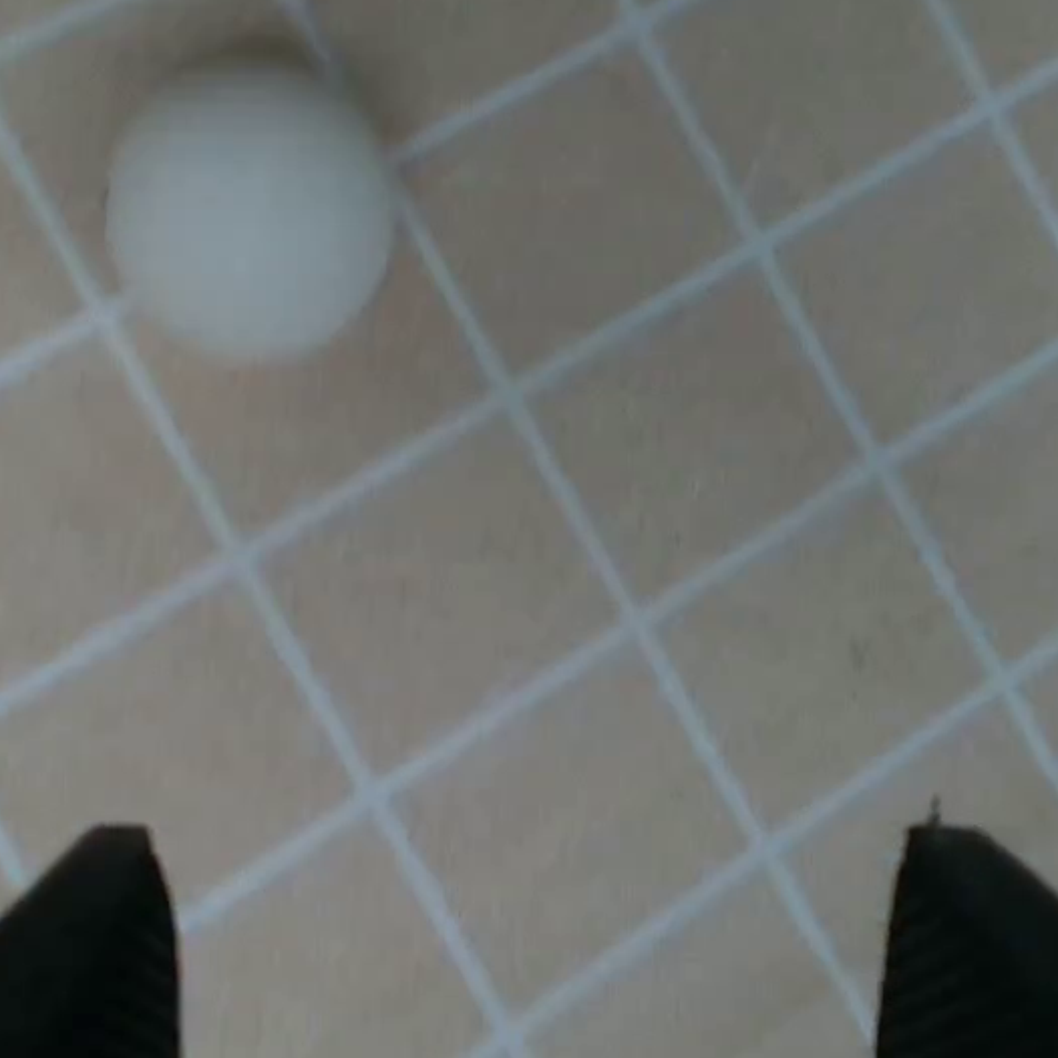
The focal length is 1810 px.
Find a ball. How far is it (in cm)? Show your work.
Pixel: (254, 178)
Edges: (250, 63), (250, 363)
Span in pixels = 363 - 63 = 300 px
True span ≈ 4.0 cm
Depth = focal length * true span / span in pixels = 1810 * 4.0 / 300 = 24.1 cm
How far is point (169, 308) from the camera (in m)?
0.241
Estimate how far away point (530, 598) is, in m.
0.276
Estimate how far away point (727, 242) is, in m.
0.290
